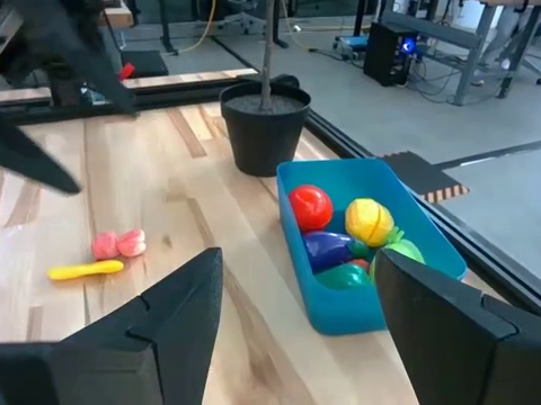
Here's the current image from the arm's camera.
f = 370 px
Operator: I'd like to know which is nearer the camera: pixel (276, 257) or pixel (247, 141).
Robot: Pixel (276, 257)
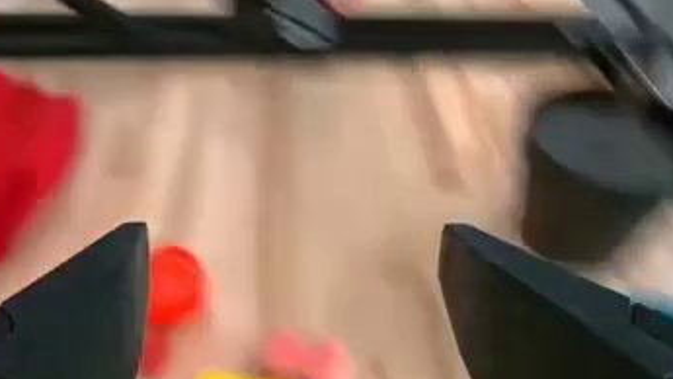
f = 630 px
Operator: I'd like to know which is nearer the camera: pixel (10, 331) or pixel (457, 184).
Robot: Pixel (10, 331)
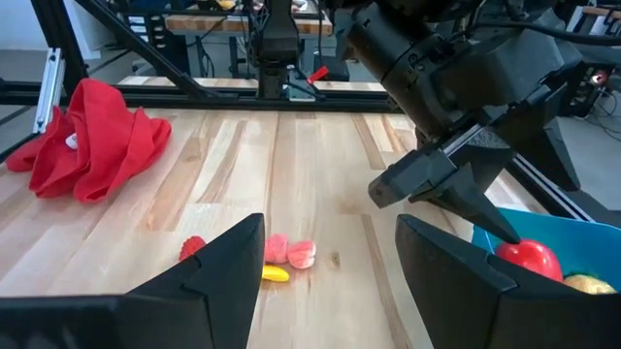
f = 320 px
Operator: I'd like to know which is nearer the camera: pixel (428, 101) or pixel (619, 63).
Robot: Pixel (428, 101)
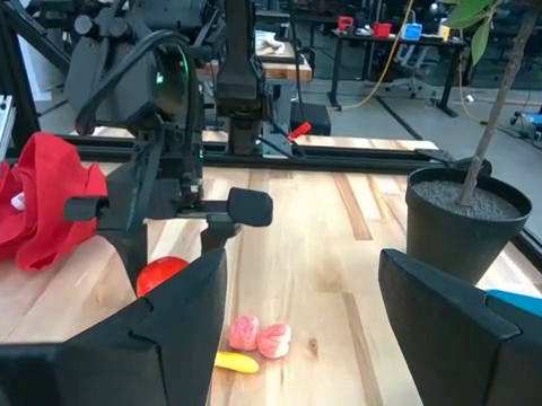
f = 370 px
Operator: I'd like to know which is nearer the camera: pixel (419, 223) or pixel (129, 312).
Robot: Pixel (129, 312)
